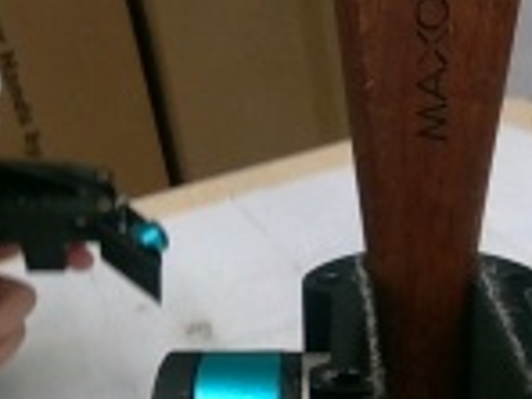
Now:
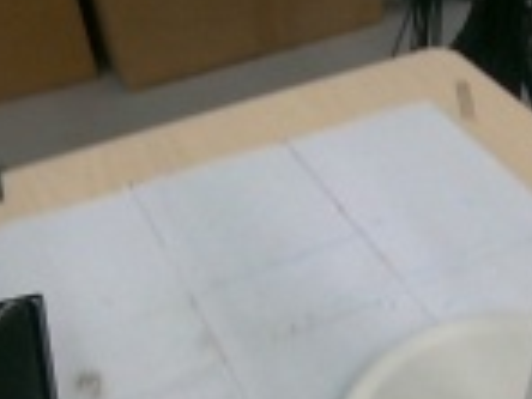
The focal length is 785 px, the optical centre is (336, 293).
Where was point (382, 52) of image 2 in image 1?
hidden
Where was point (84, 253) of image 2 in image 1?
[190, 244]
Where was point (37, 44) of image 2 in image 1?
[125, 196]
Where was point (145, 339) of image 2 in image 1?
[253, 297]
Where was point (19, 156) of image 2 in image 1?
hidden
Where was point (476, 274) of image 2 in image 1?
out of view
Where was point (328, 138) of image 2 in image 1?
hidden
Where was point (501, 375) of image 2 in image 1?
out of view
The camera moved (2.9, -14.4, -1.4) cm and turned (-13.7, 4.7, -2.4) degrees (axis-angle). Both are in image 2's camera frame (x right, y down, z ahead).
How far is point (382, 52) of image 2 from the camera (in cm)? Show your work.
Same point in image 1: hidden, so can't triangulate
Depth by eye ~ 199.0 cm
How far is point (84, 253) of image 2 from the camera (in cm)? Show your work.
Same point in image 1: (190, 244)
Lens distortion: small
With the camera's turn undone = (190, 244) rotated by (13.7, -4.7, 2.4) degrees = (120, 38)
Parallax in y = 38 - 253 = -215 px
Pixels from centre = 38 - 293 = -255 px
Depth = (focal length * move down - pixels from centre * move ahead) / parallax = (785 * (-14.4) - (-255) * (-1.4)) / (-215) = (-11304 - 357) / (-215) = -11661 / (-215) = 54.2 cm
